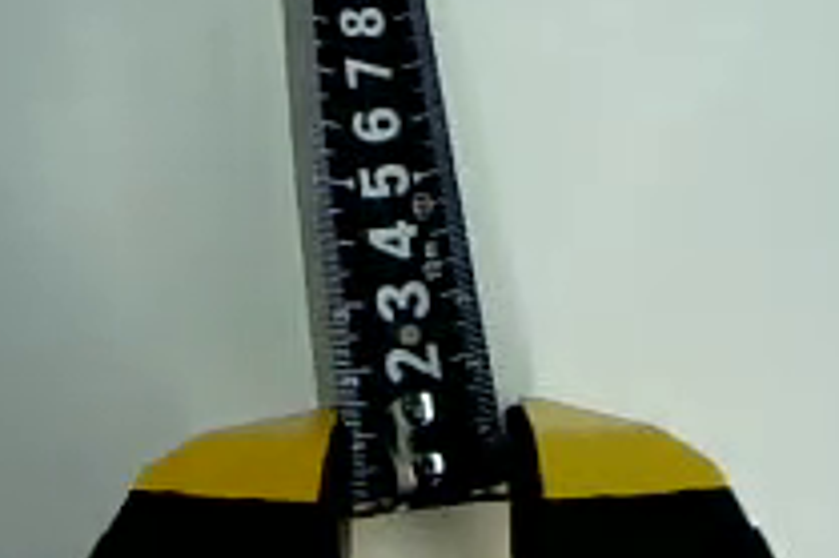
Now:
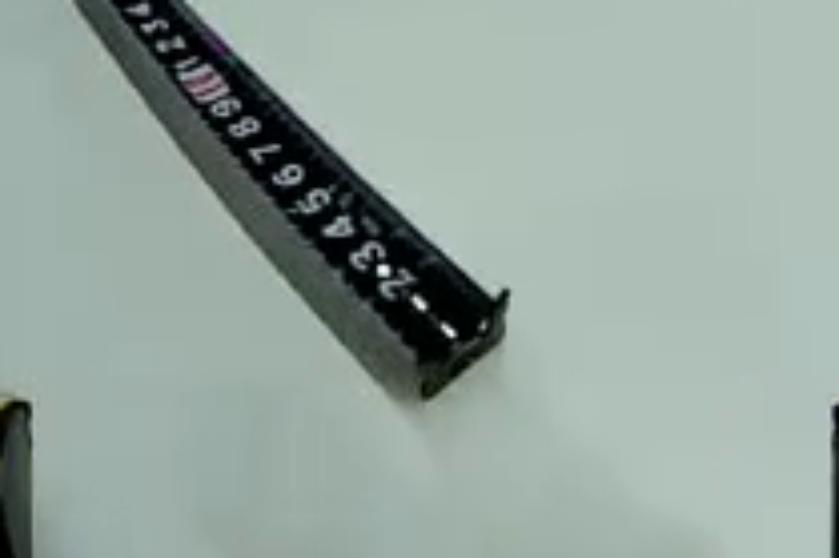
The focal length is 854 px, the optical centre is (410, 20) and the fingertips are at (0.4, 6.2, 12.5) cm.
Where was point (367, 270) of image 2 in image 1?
[378, 269]
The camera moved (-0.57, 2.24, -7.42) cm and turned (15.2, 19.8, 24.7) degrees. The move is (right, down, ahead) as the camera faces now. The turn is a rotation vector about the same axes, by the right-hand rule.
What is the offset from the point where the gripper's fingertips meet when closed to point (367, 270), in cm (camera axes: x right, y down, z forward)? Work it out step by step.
Match in image 1: (378, 269)
Lens distortion: small
Without the rotation = (378, 269) rotated by (-15.2, -19.8, -24.7) degrees = (238, 618)
Disparity in y = 618 - 270 = 348 px
Pixels from centre = 618 - 20 = 598 px
Depth = (focal length · move down - pixels from centre · move ahead) / disparity = (854 · 2.24 - 598 · (-7.42)) / 348 = (1912.96 - (-4437.16)) / 348 = 6350.12 / 348 = 18.2 cm
Right of the camera ≈ -0.9 cm
Down from the camera ≈ 5.5 cm
From the fingertips = (right, down, depth) - fingertips = (-0.9, 5.5, 18.2) - (0.4, 6.2, 12.5) = (-1.3, -0.7, 5.7) cm
Between the fingers? no
